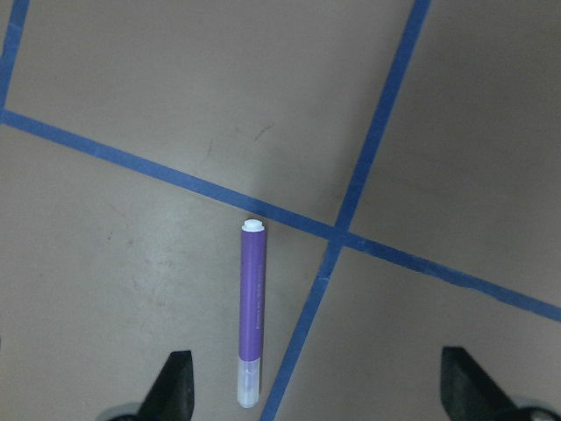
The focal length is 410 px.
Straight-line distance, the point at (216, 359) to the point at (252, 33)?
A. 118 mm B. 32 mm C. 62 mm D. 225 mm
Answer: D
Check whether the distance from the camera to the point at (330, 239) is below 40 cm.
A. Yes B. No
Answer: A
